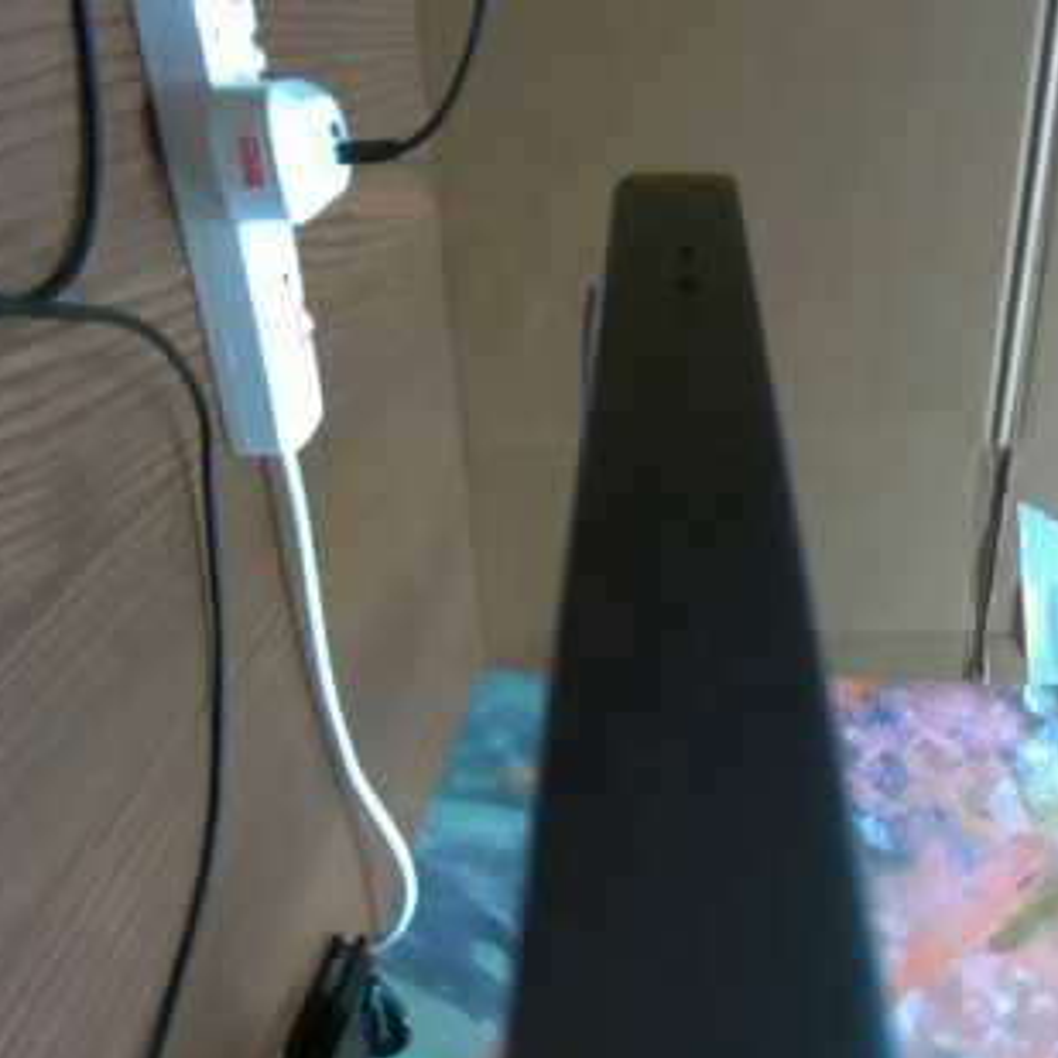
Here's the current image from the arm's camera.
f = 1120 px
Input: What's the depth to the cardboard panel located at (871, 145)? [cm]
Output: 79.7 centimetres
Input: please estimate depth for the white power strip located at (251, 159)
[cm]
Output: 41.1 centimetres
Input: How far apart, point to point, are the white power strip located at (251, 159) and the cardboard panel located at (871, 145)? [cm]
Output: 51.3 centimetres
